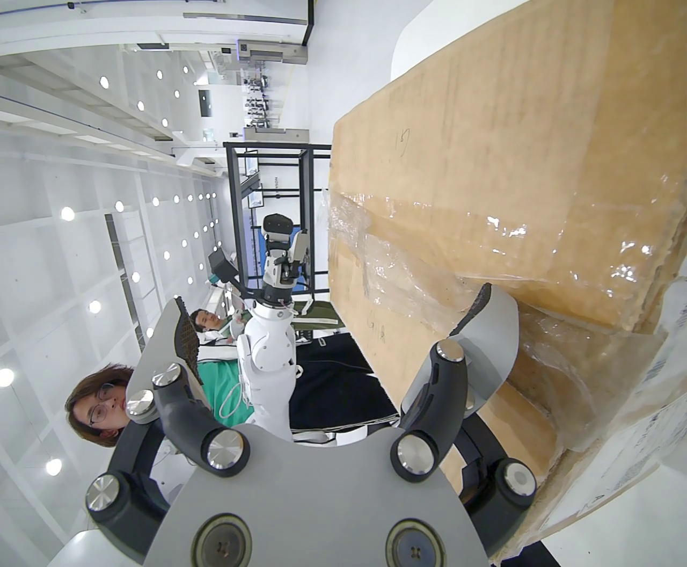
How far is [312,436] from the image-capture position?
0.806 metres

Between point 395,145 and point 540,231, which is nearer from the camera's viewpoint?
point 540,231

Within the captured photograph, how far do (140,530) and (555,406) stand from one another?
0.396 feet

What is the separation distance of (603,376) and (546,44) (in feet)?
0.365

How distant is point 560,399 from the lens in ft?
0.256

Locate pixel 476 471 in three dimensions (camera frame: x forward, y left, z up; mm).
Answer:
(71, -43, -58)

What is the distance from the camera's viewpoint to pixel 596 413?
0.244ft

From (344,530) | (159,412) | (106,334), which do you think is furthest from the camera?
(106,334)

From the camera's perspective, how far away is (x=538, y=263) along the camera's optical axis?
0.297 feet

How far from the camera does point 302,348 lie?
964 mm

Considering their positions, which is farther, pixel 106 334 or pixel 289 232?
pixel 106 334

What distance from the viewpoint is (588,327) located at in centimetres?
7.6

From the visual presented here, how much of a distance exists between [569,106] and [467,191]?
4.5cm

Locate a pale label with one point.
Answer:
(643,386)

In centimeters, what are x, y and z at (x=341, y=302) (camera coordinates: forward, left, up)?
(33.8, -1.2, -3.7)

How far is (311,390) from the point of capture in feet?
2.867

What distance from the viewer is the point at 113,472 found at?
0.197 ft

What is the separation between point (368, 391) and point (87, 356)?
4.445 m
